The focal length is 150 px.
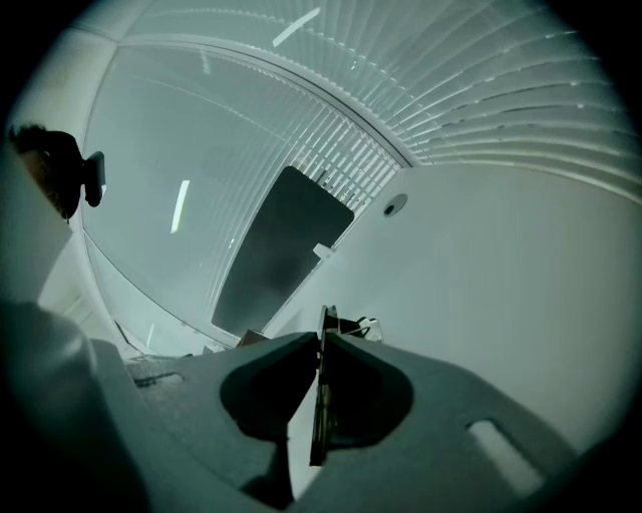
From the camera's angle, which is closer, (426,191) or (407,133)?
(426,191)

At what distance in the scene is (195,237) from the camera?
1.461 feet

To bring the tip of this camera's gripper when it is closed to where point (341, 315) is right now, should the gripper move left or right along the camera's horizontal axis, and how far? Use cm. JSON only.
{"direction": "right", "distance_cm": 4.3}

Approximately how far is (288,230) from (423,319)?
378 mm

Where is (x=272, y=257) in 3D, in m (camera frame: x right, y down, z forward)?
(-0.155, 0.012, 0.458)

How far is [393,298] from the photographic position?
19.2 centimetres

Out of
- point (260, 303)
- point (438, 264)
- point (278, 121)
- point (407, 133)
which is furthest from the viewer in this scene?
point (260, 303)

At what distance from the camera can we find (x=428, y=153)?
0.917 ft

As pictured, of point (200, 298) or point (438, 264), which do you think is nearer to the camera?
point (438, 264)

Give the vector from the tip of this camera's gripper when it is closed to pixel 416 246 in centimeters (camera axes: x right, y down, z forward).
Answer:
(14.7, -6.2, 9.5)

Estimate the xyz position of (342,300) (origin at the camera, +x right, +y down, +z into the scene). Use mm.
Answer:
(41, 93, 289)

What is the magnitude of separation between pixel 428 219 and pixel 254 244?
0.439 meters

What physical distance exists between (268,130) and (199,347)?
48.07 inches

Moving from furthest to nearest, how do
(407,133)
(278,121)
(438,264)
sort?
1. (278,121)
2. (407,133)
3. (438,264)

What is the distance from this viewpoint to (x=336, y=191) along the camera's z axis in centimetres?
41.0

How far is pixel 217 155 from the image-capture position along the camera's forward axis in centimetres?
34.4

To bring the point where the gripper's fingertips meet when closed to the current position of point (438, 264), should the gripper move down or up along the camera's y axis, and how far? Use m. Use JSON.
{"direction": "up", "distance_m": 0.040}

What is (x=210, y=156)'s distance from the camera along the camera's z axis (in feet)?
1.121

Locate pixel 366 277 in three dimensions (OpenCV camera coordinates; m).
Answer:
(0.082, 0.044, 0.268)

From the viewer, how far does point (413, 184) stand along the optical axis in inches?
11.10

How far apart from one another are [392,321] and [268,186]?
1.416ft

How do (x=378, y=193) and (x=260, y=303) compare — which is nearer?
(x=378, y=193)

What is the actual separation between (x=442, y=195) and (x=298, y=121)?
15.31 inches

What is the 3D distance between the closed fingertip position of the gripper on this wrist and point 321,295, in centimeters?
27.0

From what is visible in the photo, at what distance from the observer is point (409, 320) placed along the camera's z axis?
153mm

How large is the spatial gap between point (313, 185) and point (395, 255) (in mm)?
272

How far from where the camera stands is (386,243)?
0.268 m
